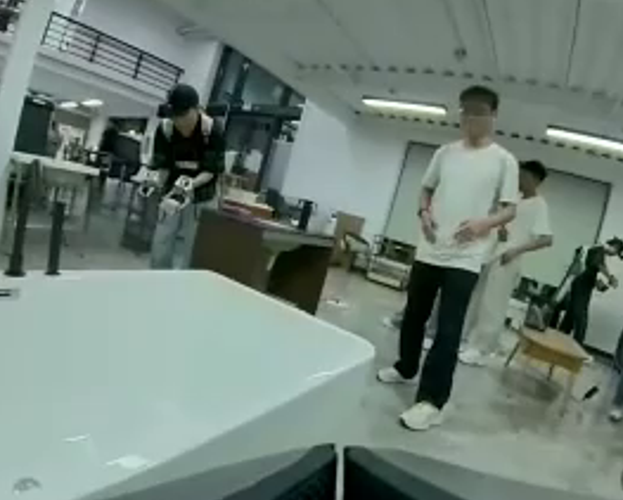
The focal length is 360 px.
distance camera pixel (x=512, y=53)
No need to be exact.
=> 3.1 m.
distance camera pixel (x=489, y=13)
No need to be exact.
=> 2.6 m.
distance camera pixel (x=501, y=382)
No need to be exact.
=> 2.5 m.
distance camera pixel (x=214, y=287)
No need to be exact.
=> 1.2 m.
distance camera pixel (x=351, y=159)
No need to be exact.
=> 5.4 m.
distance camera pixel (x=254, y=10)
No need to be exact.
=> 3.8 m.
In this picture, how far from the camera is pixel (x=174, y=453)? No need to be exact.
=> 0.4 m.
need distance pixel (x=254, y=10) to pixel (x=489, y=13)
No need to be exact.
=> 2.6 m.
